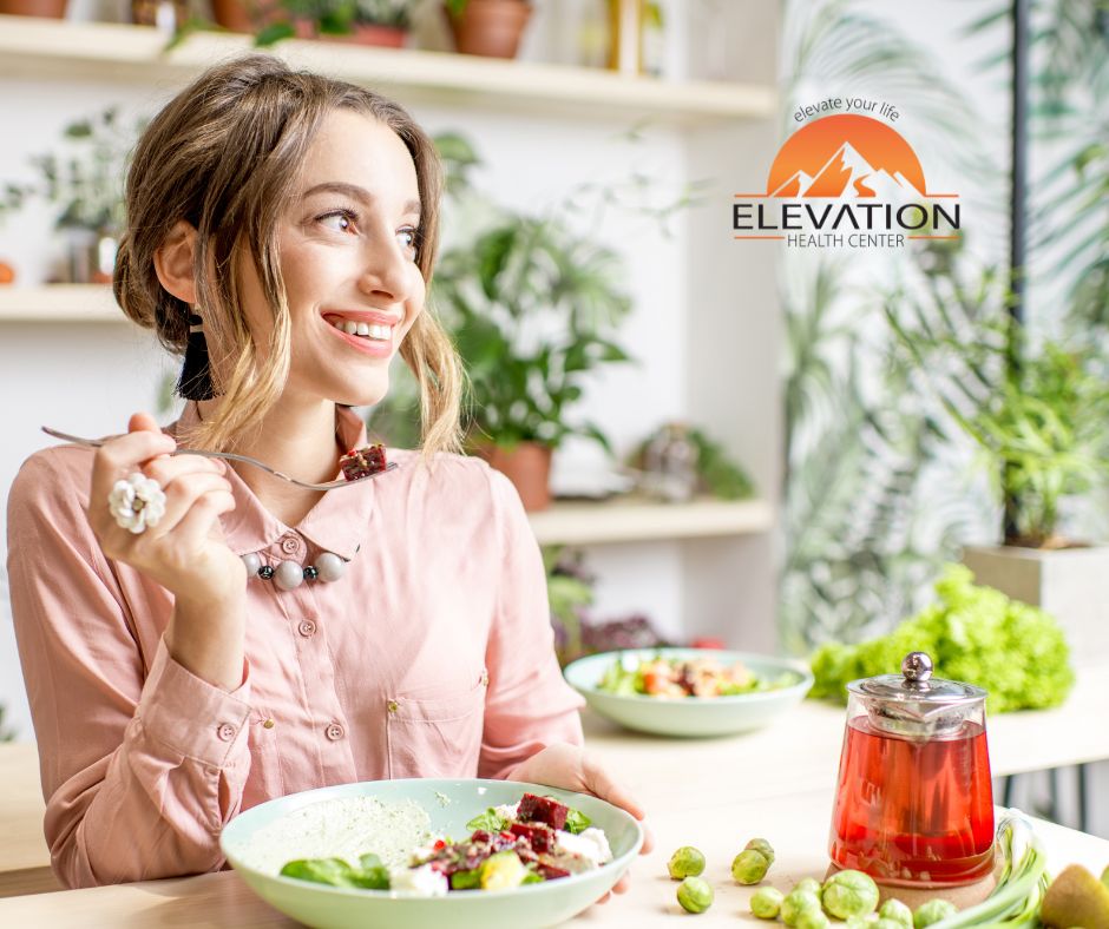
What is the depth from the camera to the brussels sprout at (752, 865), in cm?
110.9
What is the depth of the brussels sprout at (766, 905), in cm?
103.3
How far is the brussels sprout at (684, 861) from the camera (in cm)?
111.2
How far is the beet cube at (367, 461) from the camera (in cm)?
135.7
